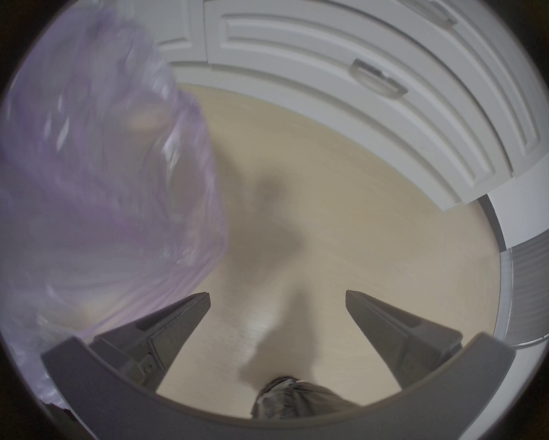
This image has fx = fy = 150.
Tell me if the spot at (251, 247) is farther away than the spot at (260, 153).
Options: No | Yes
No
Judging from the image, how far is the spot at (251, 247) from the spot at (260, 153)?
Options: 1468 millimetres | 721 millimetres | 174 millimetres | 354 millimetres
174 millimetres
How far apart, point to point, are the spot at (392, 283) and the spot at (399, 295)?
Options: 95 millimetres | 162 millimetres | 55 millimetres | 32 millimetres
32 millimetres
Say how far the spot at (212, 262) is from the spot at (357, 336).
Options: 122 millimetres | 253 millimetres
253 millimetres
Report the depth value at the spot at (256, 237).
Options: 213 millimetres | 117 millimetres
213 millimetres
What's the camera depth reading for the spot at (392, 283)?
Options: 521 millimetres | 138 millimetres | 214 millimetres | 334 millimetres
214 millimetres
